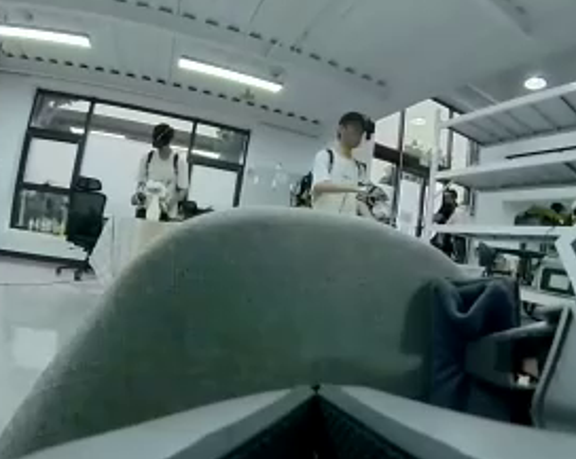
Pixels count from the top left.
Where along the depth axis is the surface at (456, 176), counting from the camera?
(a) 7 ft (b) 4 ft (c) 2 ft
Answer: (a) 7 ft
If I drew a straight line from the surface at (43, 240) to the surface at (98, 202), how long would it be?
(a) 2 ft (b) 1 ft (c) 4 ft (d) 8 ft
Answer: (c) 4 ft
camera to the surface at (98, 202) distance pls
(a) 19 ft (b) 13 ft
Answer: (b) 13 ft
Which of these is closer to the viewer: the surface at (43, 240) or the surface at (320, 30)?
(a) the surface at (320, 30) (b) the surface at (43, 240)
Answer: (a) the surface at (320, 30)
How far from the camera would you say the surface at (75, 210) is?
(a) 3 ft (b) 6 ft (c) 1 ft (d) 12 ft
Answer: (d) 12 ft
